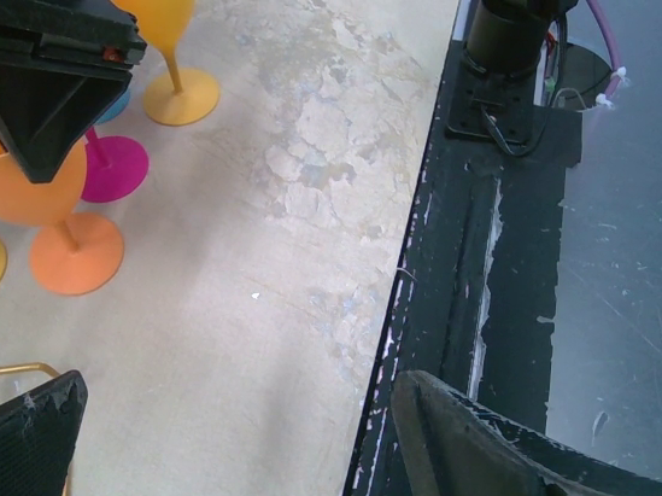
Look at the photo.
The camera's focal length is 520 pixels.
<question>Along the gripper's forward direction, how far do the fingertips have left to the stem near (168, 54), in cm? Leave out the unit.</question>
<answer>37.0</answer>
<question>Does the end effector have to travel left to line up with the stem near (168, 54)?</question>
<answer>yes</answer>
